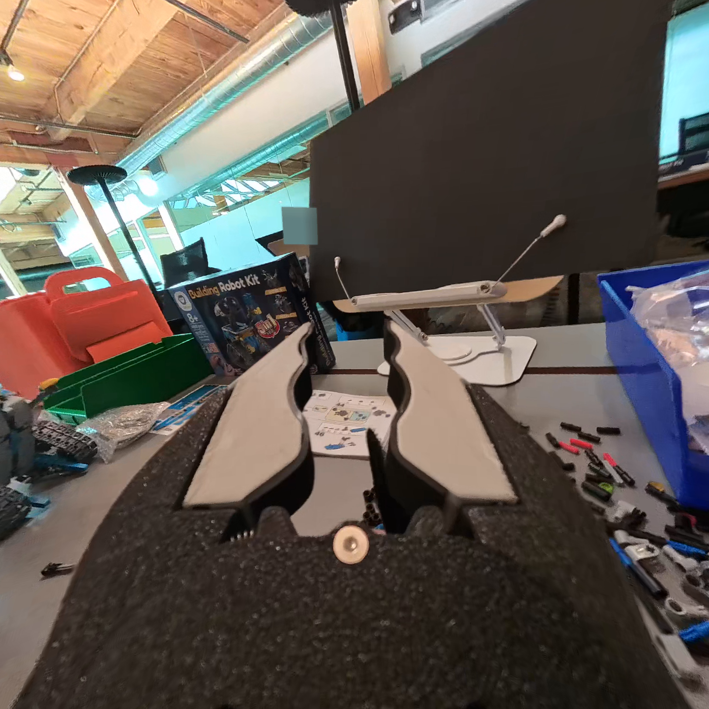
Given pixel (21, 165) and the instruction sheet at pixel (347, 425), the farther one from the lens is pixel (21, 165).
The distance from the camera to pixel (161, 5) minus the distance to the grey table at pixel (568, 387) comes out to 2290 millimetres.
From the viewpoint of this photo, pixel (198, 371) is 722 millimetres away.
Pixel (487, 313) appears at a camera distance of 400 millimetres.
The depth at pixel (278, 33) is 2609 millimetres.
distance from pixel (487, 313) to the instruction sheet at pixel (347, 425) is roughly 239 millimetres
